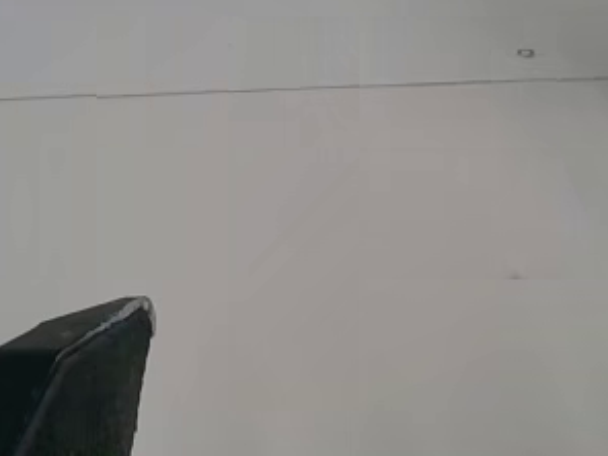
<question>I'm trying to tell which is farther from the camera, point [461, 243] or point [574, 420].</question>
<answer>Point [461, 243]</answer>
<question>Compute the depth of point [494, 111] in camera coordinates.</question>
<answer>0.264 m</answer>
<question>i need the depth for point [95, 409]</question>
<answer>0.081 m</answer>
